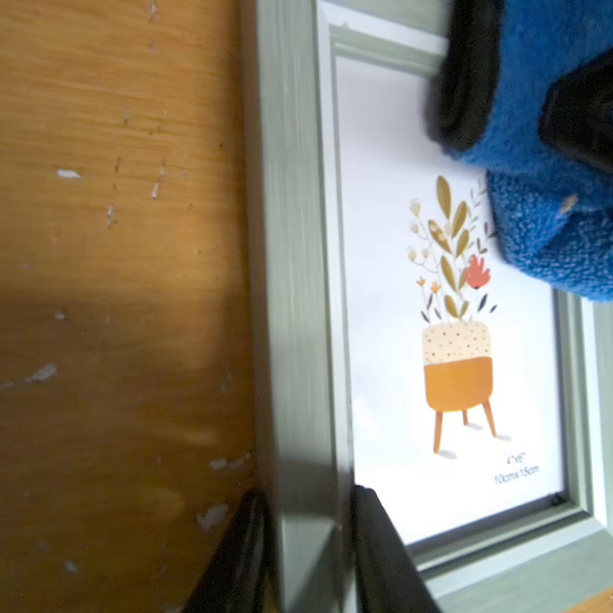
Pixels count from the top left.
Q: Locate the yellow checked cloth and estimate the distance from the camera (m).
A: There isn't a yellow checked cloth in this view.
